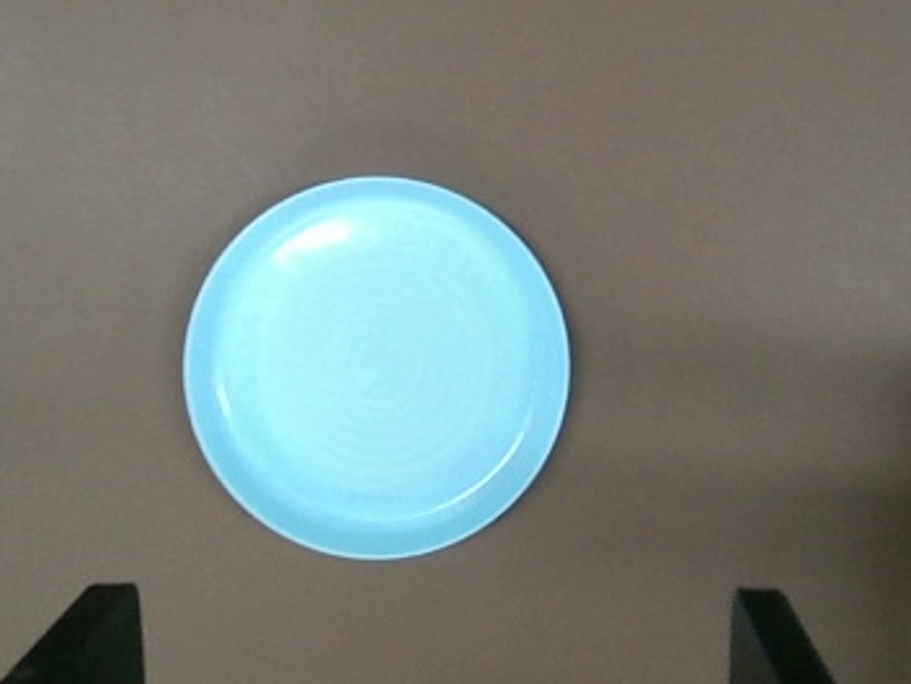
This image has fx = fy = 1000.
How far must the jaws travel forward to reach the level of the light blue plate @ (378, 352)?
around 33.5 centimeters
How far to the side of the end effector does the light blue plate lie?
left: 5.0 centimeters
